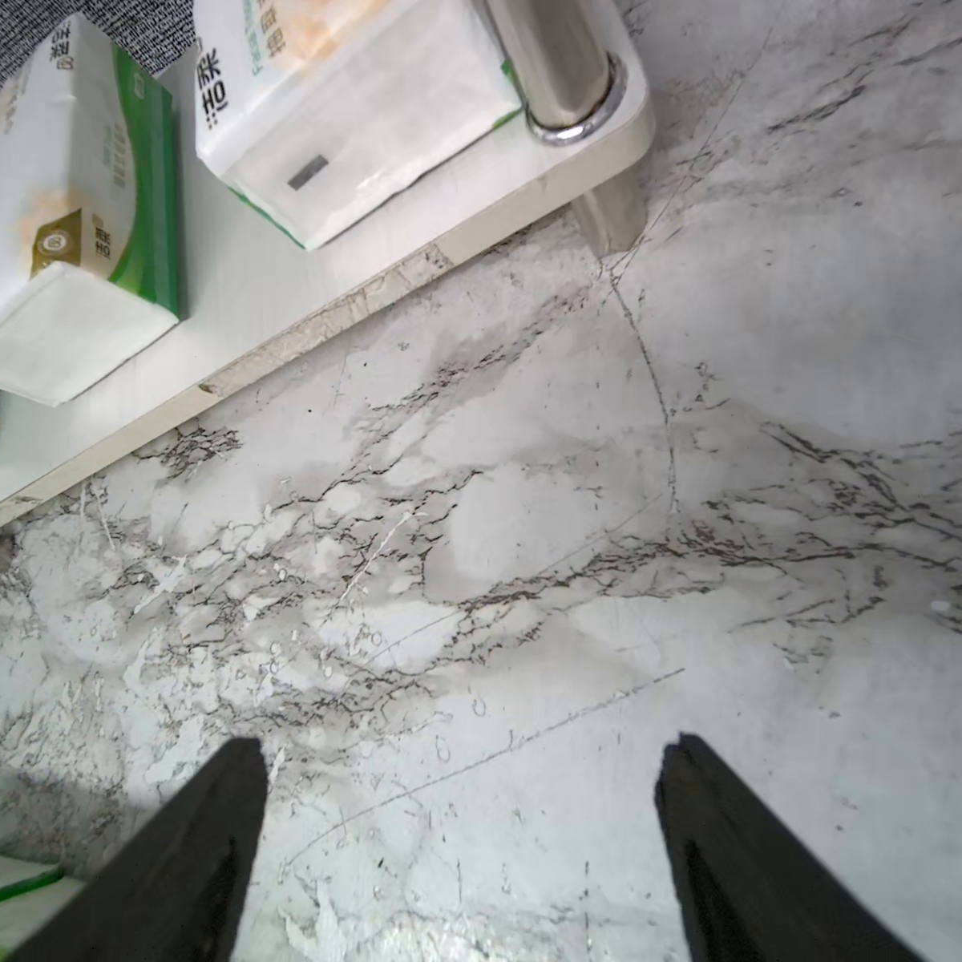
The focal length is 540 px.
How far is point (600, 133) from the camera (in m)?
0.16
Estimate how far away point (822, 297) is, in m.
0.18
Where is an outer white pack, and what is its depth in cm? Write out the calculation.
Location: (345, 91)
Edges: (195, 124), (498, 124)
Size in pixels = 498 - 195 = 303 px
True size ≈ 9.3 cm
Depth = focal length × true size / size in pixels = 540 × 9.3 / 303 = 16.6 cm
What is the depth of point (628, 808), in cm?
17.6
